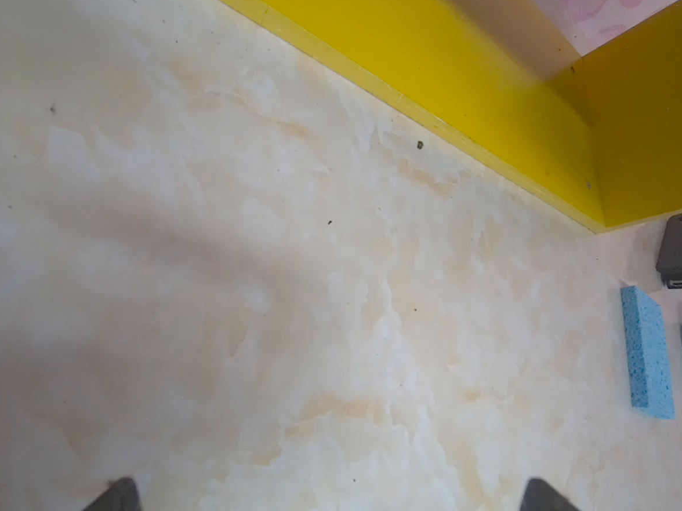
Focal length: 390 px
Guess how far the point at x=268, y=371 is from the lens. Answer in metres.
0.165 metres

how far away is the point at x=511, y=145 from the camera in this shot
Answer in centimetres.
32.1 centimetres

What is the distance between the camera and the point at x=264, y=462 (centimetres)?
15.5 centimetres

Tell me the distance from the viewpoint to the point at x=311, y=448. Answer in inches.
6.6 inches

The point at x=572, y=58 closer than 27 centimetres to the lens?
No

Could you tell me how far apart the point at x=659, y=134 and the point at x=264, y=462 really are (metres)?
0.455 metres

